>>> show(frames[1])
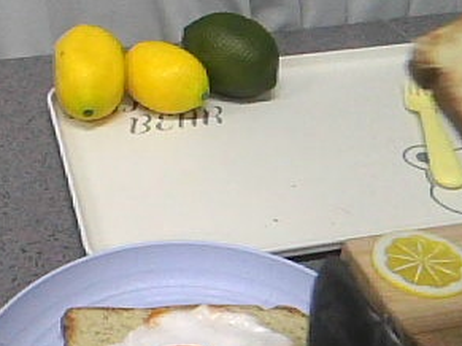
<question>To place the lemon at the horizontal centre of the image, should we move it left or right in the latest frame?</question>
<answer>right</answer>
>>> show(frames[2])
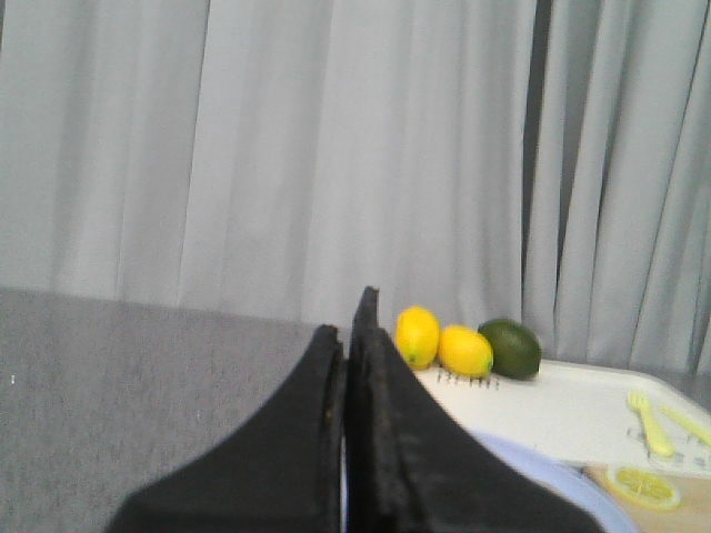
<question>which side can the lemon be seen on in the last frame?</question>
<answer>right</answer>
